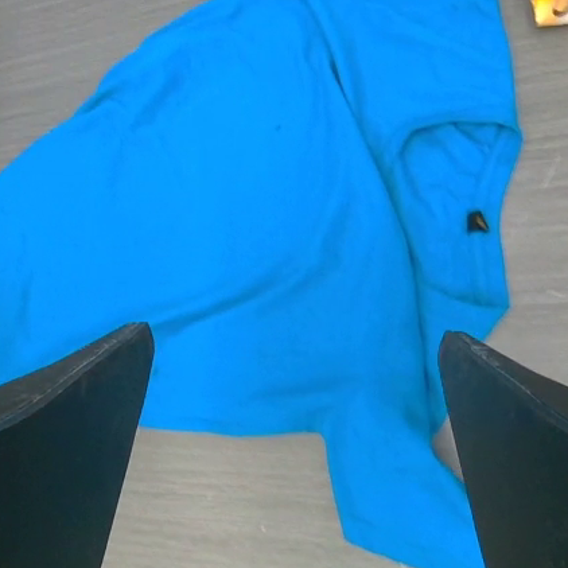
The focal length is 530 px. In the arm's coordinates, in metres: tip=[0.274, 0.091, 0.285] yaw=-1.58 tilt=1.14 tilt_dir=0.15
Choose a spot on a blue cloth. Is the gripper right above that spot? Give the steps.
Blue cloth: pixel (263, 187)
Where the gripper would land: (412, 381)
Error right in the picture ≈ -0.123 m
Error up in the picture ≈ 0.170 m
Picture right, in the arm's axes = (cos(yaw), sin(yaw)) = (cos(-1.58), sin(-1.58)) = (-0.009, -1.000)
Picture up, in the arm's axes = (-sin(yaw), cos(yaw)) = (1.000, -0.009)
Move = error right × picture right + error up × picture up = -0.123 × (-0.009, -1.000) + 0.170 × (1.000, -0.009) = (0.171, 0.121) m
Goal = tip + move = (0.274, 0.091) + (0.171, 0.121) = (0.445, 0.212) m
Distance to move = √(0.171² + 0.121²) = 0.209 m
Lined up (within 0.02 m)? 0.209 ≥ 0.02, so no
